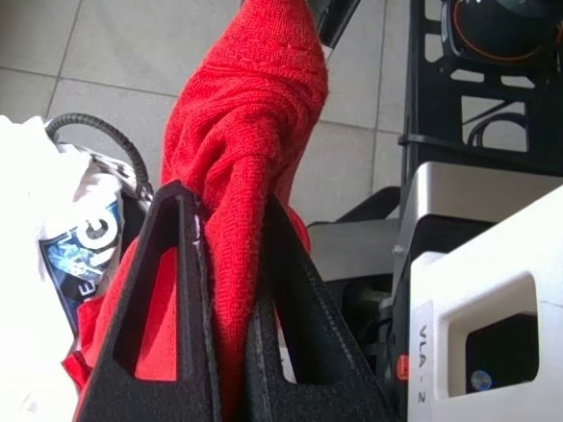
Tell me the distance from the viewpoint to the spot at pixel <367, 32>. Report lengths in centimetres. 130.9 centimetres or so.
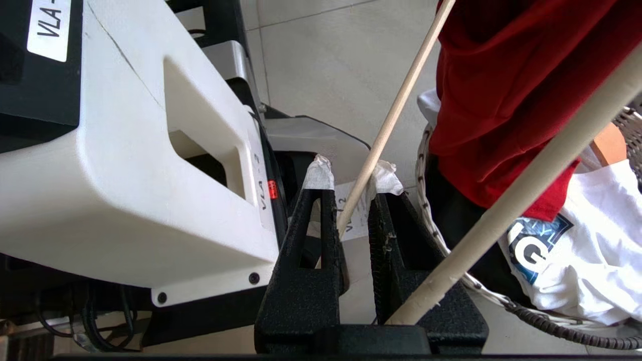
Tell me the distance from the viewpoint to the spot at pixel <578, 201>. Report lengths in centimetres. 44.8 centimetres or so.
